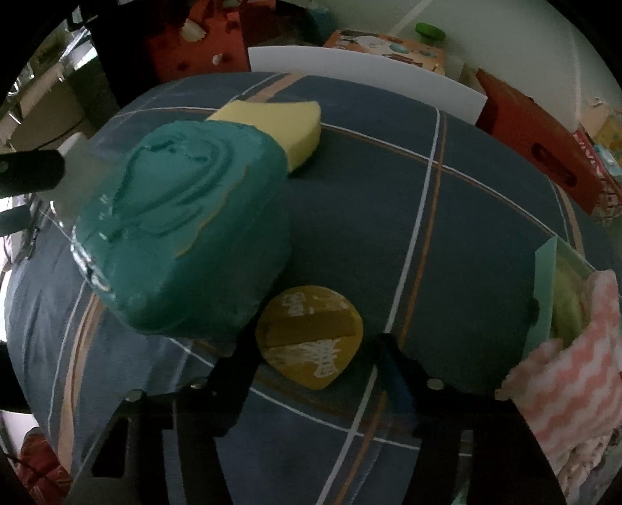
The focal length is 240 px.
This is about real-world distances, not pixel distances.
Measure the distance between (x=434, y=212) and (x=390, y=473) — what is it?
0.563 ft

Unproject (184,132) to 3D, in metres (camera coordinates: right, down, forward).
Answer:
(-0.049, -0.053, 0.069)

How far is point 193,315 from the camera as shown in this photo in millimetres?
59

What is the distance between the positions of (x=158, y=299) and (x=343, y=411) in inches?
3.99

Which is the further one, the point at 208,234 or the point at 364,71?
the point at 364,71

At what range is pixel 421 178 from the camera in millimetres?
167

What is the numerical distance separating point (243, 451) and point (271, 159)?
0.447ft

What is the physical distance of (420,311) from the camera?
4.99 inches

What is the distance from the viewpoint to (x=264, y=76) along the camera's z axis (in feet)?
0.840

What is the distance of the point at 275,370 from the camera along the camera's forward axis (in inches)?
4.56

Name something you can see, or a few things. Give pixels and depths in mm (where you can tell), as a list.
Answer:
- yellow sponge (280, 124): 145 mm
- round yellow packet (311, 334): 108 mm
- pink chevron cloth (564, 381)
- teal wipes pack (183, 233): 54 mm
- pale green box (544, 272)
- blue plaid tablecloth (389, 194): 159 mm

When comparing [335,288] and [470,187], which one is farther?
[470,187]

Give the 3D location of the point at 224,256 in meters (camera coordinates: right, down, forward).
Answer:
(-0.025, -0.005, 0.062)

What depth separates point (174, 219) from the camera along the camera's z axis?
5.5 cm

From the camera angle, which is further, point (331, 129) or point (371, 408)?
point (331, 129)

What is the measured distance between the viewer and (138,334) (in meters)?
0.121

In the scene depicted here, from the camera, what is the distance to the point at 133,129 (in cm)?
20.9

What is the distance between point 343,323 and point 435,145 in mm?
199
